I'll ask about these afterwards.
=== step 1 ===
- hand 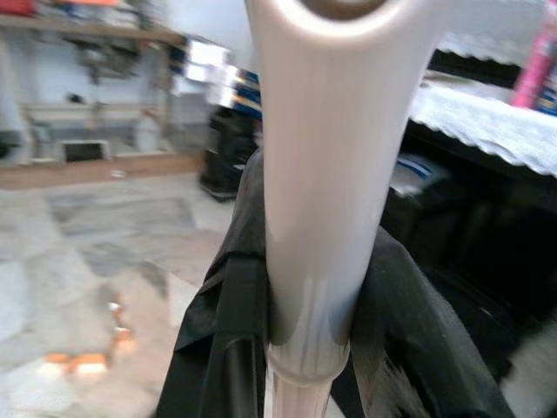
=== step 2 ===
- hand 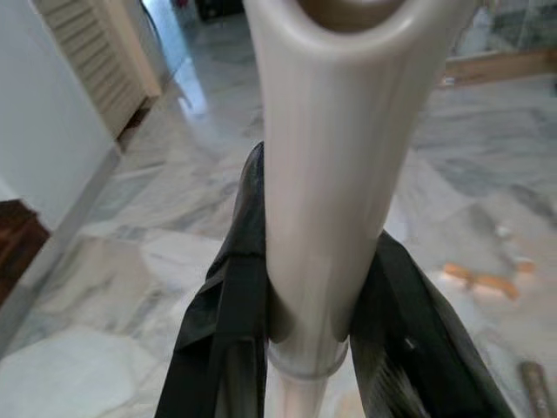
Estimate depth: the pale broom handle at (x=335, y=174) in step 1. 5.6cm
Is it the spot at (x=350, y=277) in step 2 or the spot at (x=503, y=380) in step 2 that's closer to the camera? the spot at (x=350, y=277) in step 2
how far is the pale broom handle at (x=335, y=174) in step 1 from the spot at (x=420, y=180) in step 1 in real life 110.1cm
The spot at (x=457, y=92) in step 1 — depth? 96.5cm
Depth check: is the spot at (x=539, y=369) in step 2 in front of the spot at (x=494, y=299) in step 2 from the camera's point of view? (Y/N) Y
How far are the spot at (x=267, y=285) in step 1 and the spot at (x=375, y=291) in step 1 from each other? 2.1cm
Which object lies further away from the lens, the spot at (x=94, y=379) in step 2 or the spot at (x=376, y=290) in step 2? the spot at (x=94, y=379) in step 2
